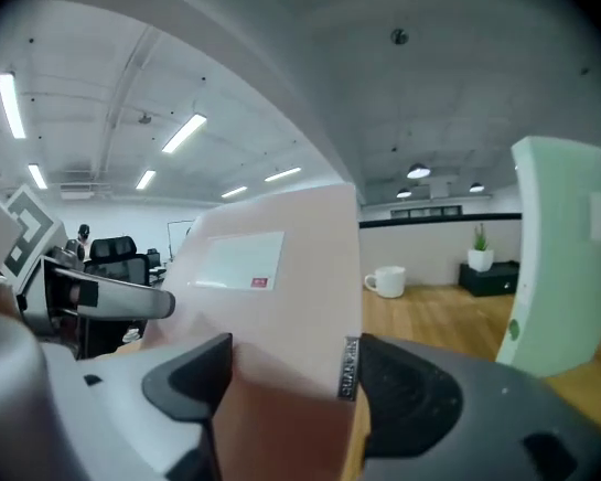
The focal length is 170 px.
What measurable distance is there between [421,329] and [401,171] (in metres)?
5.78

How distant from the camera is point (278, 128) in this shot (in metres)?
3.17

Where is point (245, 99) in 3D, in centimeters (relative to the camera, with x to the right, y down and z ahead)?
(-89.7, -239.2, 227.0)

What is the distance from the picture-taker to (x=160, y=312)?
0.10m

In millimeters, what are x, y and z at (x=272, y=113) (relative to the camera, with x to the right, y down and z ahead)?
(-493, -2408, 2703)

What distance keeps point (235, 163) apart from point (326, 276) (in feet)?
16.43

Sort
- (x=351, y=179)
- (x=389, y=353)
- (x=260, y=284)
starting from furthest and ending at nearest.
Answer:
(x=351, y=179) > (x=260, y=284) > (x=389, y=353)

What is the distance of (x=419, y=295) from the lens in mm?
465

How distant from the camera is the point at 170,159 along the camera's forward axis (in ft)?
10.70

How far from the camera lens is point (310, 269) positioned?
10.4 centimetres

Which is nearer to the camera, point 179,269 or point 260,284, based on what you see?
point 260,284

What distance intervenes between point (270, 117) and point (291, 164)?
6.023 feet

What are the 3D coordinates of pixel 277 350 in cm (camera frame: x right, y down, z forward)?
(-1.4, 6.6, 8.7)

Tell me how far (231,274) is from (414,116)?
425.2cm

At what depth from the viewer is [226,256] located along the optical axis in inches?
4.89

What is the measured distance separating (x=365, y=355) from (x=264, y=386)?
6.3 cm

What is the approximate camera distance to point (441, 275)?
509 millimetres

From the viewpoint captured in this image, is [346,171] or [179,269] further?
[346,171]

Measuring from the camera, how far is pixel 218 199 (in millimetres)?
5886

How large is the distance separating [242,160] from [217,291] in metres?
4.85

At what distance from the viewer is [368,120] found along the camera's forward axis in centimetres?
288.9

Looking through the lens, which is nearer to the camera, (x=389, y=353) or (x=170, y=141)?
(x=389, y=353)

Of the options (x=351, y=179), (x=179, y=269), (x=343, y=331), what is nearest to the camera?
(x=343, y=331)
